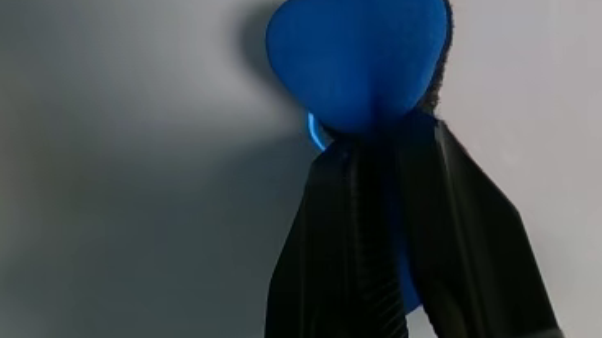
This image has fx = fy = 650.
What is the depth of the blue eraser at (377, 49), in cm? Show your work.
Real size ≈ 3.8 cm
Endpoints: (281, 83), (452, 24)
Size in the image = √((452 - 281)² + (83 - 24)²) = 181 px
Distance from the camera = focal length · real size / size in the image = 650 · 3.8 / 181 = 13.6 cm
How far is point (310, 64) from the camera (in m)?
0.137
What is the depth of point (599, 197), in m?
0.176
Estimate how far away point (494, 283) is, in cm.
8.4
